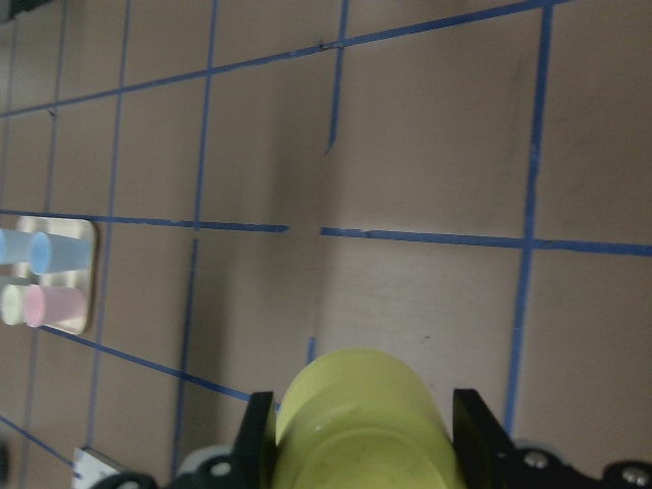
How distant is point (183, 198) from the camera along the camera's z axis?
75.8 cm

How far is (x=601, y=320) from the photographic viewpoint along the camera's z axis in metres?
0.430

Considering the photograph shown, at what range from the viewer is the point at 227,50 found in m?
0.713

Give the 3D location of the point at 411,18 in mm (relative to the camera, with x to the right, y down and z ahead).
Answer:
(95, -260, 545)

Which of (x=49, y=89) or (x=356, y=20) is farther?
(x=49, y=89)

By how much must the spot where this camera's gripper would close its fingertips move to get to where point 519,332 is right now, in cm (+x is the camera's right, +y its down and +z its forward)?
(17.7, 3.0, 30.9)

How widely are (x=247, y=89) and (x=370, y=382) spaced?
23.93 inches

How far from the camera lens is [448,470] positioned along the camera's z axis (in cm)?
13.5

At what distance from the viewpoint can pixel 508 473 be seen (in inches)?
4.19

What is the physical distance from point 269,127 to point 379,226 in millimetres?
224

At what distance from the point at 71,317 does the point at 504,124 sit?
0.811 meters

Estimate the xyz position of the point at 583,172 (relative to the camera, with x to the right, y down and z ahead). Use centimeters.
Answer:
(23.8, -6.7, 44.2)

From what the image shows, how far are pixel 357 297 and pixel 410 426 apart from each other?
17.16 inches

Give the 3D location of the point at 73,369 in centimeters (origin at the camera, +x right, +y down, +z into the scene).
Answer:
(-49.7, 24.4, 92.4)

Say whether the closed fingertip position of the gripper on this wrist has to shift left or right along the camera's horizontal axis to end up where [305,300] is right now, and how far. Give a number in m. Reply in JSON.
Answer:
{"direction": "left", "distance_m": 0.042}

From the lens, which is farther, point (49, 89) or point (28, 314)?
point (49, 89)

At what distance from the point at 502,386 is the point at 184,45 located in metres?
0.684

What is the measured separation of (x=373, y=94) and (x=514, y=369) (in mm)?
346

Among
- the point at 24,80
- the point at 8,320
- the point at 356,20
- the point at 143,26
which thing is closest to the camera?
the point at 356,20

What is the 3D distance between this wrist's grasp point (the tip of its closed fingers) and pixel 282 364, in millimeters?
490

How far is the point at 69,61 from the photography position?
0.978 metres

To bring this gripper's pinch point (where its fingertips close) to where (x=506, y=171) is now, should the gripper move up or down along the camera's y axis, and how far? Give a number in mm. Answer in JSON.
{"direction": "up", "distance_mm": 132}

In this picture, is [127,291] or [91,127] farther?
[91,127]

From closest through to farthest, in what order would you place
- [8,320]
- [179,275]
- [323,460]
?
[323,460] < [179,275] < [8,320]

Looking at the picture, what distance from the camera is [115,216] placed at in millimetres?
863

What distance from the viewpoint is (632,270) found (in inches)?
16.45

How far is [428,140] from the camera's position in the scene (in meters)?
0.528
